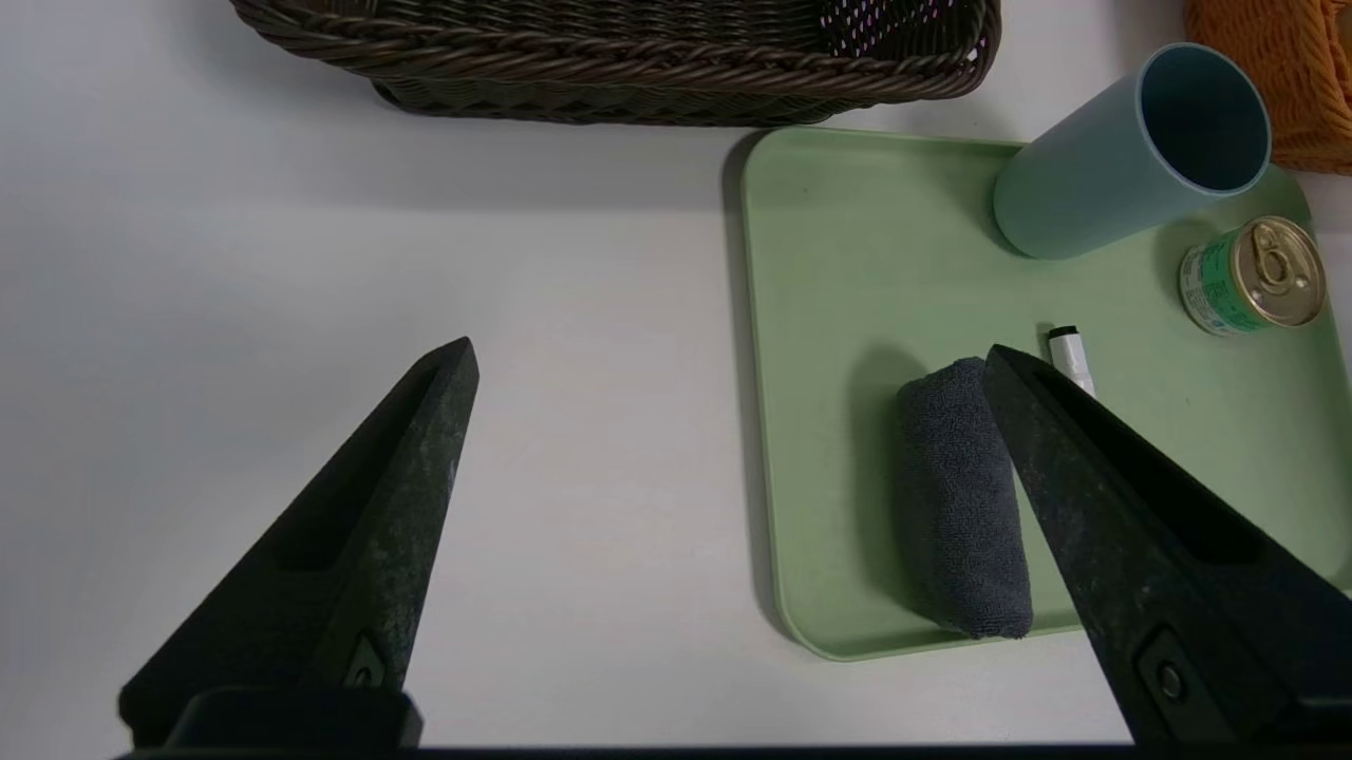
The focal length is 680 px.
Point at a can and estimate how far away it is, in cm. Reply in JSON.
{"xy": [1251, 276], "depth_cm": 38.1}
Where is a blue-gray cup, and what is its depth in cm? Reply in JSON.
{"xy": [1157, 170], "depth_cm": 29.0}
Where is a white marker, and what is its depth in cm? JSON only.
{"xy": [1063, 339], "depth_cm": 37.0}
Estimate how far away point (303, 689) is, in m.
0.058
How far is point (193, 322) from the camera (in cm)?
28.5
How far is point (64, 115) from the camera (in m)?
0.289
